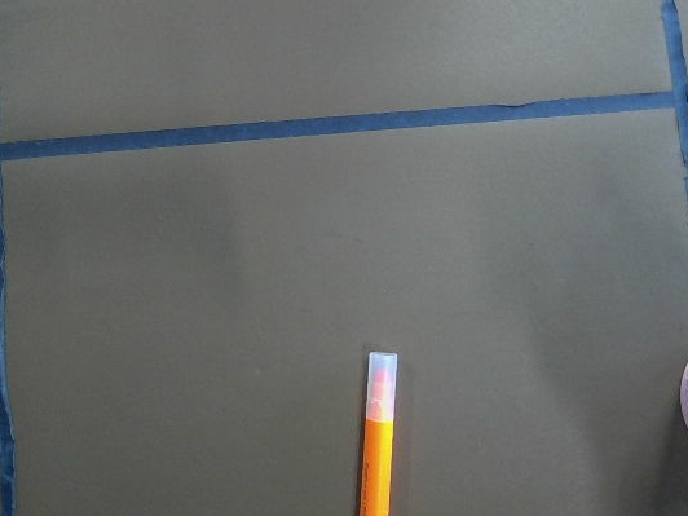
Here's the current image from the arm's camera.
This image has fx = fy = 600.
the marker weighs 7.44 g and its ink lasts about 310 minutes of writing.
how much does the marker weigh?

the marker weighs 7.44 g.

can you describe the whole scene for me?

a marker or highlighter with an orange body and a clear cap lies on a plain grey-brown surface, running off the bottom of the photo. strips of blue tape mark out an area, with one across the top and others along the left and right sides. a bit of something pinkish and rounded just shows at the right edge.

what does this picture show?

it shows an orange marker with a translucent cap on a grey-brown surface bordered by blue tape.

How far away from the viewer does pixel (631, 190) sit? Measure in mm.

348 millimeters

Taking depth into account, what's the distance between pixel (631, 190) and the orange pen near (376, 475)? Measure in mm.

218 millimeters

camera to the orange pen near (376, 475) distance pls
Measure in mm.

331 millimeters

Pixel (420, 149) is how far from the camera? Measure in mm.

347 millimeters

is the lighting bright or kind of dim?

kind of dim, with soft shadows

